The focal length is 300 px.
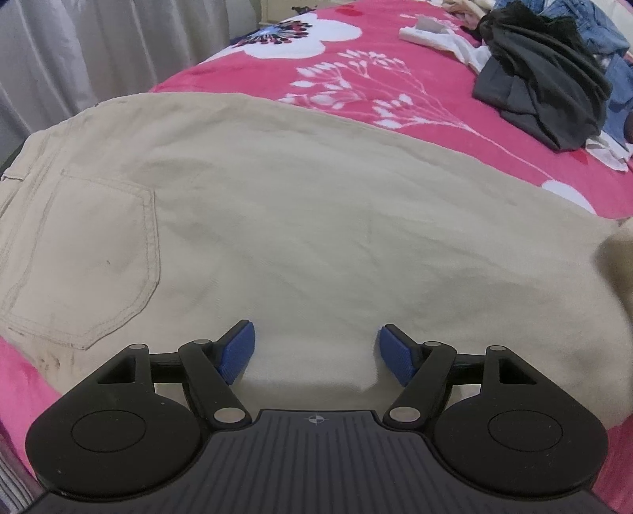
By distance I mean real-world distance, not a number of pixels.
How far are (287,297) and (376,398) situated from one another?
0.069m

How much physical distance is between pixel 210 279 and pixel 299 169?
0.282 feet

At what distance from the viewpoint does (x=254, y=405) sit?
133mm

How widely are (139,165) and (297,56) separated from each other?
228 mm

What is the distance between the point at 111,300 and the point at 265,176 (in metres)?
0.123

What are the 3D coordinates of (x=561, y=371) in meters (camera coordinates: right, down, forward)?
(0.155, 0.070, 0.132)

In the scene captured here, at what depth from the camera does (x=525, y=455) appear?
0.134ft

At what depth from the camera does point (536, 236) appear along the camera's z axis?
0.563 ft

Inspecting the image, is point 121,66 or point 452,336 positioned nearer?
point 452,336

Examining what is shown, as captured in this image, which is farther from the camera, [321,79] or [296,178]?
[321,79]

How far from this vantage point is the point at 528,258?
160mm

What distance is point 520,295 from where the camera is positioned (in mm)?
148

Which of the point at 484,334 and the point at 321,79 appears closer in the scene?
the point at 484,334

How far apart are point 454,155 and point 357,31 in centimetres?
30.0

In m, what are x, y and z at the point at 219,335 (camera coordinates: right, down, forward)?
(-0.050, 0.038, 0.146)

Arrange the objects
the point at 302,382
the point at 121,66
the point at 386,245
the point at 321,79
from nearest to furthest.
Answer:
the point at 302,382 < the point at 386,245 < the point at 321,79 < the point at 121,66

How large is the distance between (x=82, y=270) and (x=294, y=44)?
34.2 cm

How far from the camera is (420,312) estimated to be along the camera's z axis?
0.491ft

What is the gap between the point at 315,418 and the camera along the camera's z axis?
0.062 metres

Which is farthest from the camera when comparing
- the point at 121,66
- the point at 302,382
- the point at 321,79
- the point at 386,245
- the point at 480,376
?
the point at 121,66

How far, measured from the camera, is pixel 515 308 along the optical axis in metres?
0.146

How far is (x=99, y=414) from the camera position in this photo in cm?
5.1

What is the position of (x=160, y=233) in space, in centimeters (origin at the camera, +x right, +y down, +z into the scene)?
(-9.5, -1.7, 16.4)
